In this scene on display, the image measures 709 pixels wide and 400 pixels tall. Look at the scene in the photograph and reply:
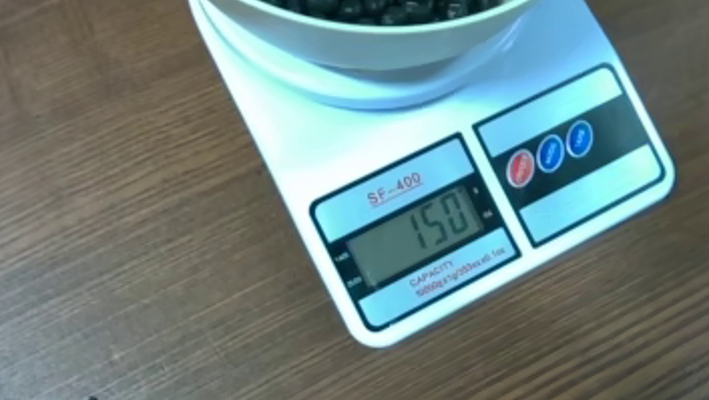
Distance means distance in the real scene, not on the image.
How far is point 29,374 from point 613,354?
9.05 inches

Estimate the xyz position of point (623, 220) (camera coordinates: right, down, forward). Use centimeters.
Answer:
(11.7, 0.9, 27.3)

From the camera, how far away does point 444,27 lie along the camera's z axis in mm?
180

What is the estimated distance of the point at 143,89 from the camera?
0.29 metres

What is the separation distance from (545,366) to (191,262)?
14.9cm

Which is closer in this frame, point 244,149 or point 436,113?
point 436,113

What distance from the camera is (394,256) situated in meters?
0.25

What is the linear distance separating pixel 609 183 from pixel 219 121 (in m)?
0.16

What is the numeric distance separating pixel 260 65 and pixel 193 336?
0.354 ft

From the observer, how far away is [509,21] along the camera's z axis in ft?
0.65

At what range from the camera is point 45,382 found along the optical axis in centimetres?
25.7

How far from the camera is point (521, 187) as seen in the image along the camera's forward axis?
25.7cm

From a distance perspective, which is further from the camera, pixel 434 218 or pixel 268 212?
pixel 268 212

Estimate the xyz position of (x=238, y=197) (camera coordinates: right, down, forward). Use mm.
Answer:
(-47, -1, 275)

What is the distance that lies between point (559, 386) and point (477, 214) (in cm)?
7.9

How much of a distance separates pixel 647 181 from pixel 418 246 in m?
0.10

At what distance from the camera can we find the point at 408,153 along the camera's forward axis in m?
0.26

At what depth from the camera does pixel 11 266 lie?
268 millimetres

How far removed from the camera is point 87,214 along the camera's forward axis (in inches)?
10.75

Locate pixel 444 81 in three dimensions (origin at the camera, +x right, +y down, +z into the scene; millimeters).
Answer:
(35, -45, 248)
